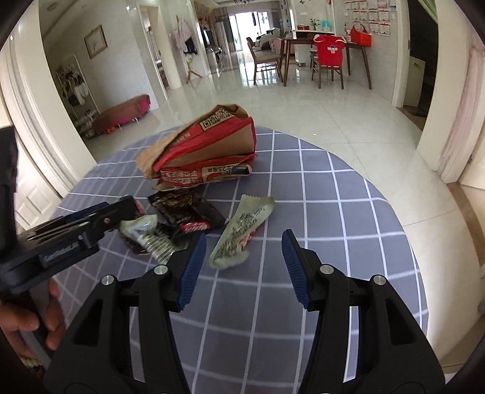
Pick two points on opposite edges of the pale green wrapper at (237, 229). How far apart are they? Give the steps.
Actual size ~ 2.1 cm
Edges: (227, 224), (251, 237)
Apparent size = sqrt((251 - 227)**2 + (237 - 224)**2) = 27 px
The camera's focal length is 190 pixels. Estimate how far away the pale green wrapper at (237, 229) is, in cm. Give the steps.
Depth = focal length * actual size / apparent size = 190 * 2.1 / 27 = 14.8 cm
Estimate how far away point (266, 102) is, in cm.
204.3
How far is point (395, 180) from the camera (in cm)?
97.4
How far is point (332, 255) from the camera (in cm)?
12.2
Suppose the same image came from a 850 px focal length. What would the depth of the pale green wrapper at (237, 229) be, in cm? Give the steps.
Depth = focal length * actual size / apparent size = 850 * 2.1 / 27 = 66.1 cm
